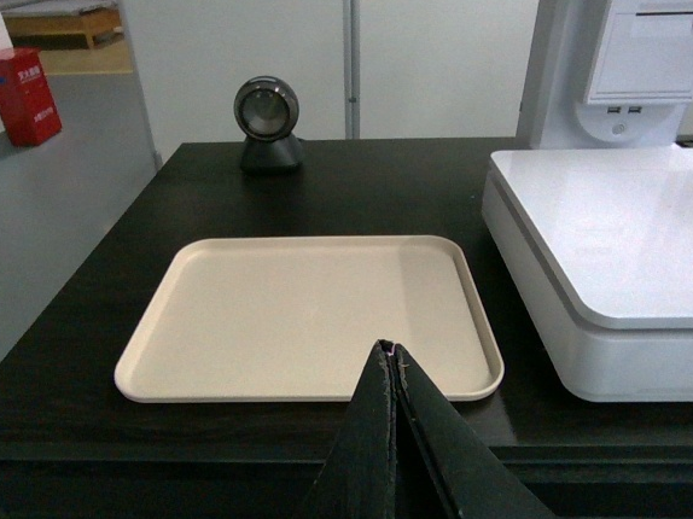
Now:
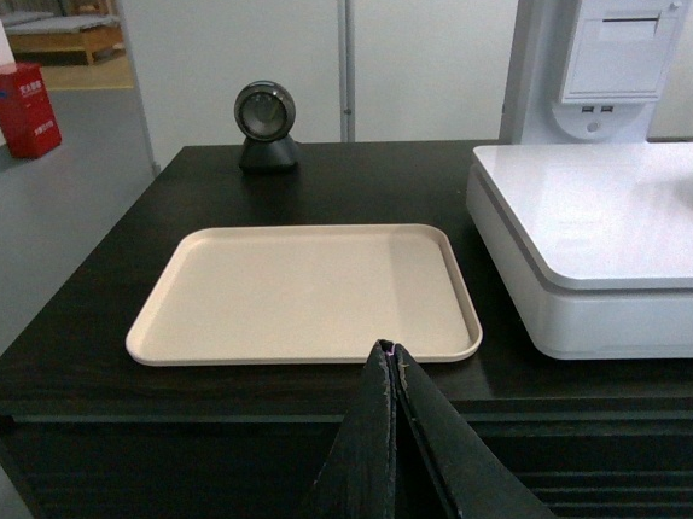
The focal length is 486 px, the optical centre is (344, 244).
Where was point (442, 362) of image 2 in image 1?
[460, 401]
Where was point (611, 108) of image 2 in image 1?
[639, 108]
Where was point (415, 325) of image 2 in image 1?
[430, 355]
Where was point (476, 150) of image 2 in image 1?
[493, 155]
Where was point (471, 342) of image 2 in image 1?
[492, 378]
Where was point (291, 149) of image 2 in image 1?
[294, 147]
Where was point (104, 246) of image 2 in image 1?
[95, 258]
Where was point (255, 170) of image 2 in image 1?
[256, 171]
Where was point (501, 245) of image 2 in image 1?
[524, 266]
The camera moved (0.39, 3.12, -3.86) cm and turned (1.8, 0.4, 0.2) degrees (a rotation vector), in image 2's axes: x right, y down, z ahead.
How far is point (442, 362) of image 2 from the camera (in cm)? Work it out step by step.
Match in image 1: (460, 401)
Lens distortion: small
With the camera's turn undone = (460, 401) rotated by (-1.8, -0.4, -0.2) degrees = (458, 417)
Disparity in y = 417 - 362 = 55 px
Pixels from centre = 417 - 244 = 173 px
Depth = (focal length * move down - pixels from centre * move ahead) / disparity = (486 * 3.12 - 173 * (-3.86)) / 55 = (1516.32 - (-667.78)) / 55 = 2184.1 / 55 = 39.7 cm
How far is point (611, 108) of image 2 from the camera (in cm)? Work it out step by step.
Match in image 1: (639, 108)
Lens distortion: small
With the camera's turn undone = (639, 108) rotated by (-1.8, -0.4, -0.2) degrees = (632, 124)
Disparity in x = 632 - 611 = 21 px
Pixels from centre = 632 - 344 = 288 px
Depth = (focal length * move right - pixels from centre * move ahead) / disparity = (486 * 0.39 - 288 * (-3.86)) / 21 = (189.54 - (-1111.68)) / 21 = 1301.22 / 21 = 62.0 cm
